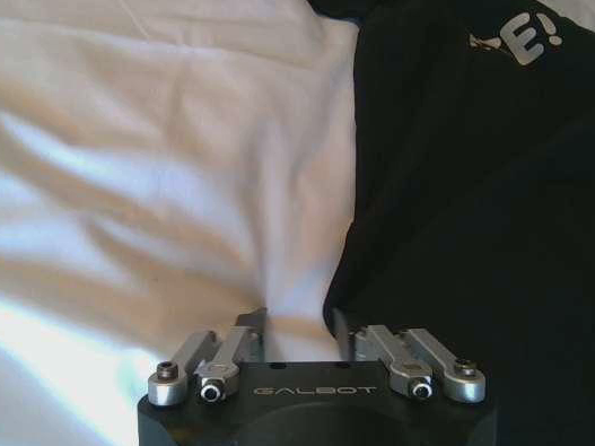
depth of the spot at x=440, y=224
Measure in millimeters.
264
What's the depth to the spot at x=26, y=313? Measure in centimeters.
16.7
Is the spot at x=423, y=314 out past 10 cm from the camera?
Yes
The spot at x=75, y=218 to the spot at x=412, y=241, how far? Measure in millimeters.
173
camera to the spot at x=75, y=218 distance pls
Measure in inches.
7.5
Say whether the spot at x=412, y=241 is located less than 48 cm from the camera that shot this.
Yes
